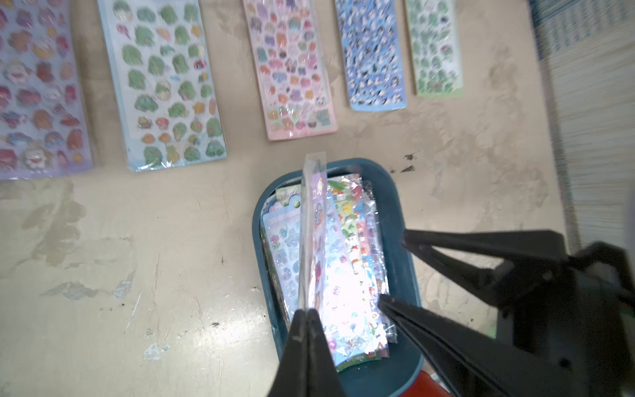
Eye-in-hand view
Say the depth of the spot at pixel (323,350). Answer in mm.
About 70 millimetres from the camera.
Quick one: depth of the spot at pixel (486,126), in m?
The depth is 0.384 metres.
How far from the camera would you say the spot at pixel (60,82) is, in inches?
I'd say 8.2 inches.
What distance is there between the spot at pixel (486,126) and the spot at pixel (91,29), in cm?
Estimated: 55.2 centimetres.
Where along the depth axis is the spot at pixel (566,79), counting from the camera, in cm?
Looks like 45.3 centimetres.
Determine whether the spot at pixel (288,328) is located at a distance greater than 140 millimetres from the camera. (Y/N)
Y
